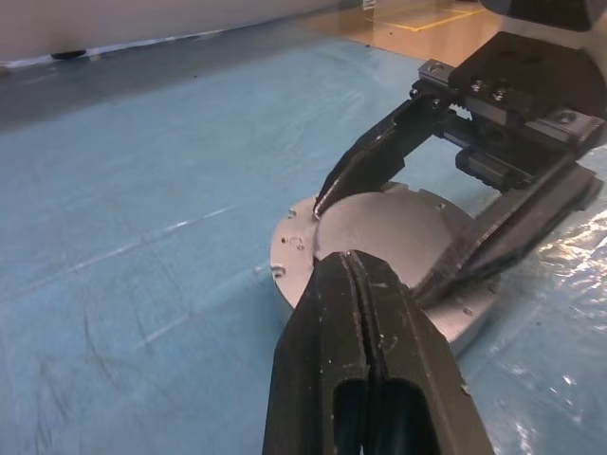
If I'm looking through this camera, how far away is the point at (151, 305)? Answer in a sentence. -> Along the camera's viewing axis, the point at (151, 305) is 18.2 cm out.
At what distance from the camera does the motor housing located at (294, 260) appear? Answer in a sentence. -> The motor housing located at (294, 260) lies at roughly 15.3 cm from the camera.
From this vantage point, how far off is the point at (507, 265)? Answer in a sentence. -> The estimated depth of the point at (507, 265) from the camera is 12.1 cm.
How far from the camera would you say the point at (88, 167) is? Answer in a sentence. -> The camera sees the point at (88, 167) at a depth of 28.4 cm.
